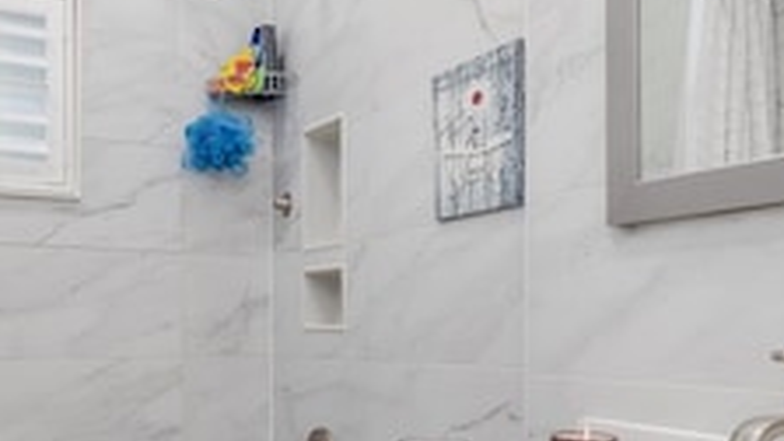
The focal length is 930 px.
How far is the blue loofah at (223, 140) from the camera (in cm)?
262.5
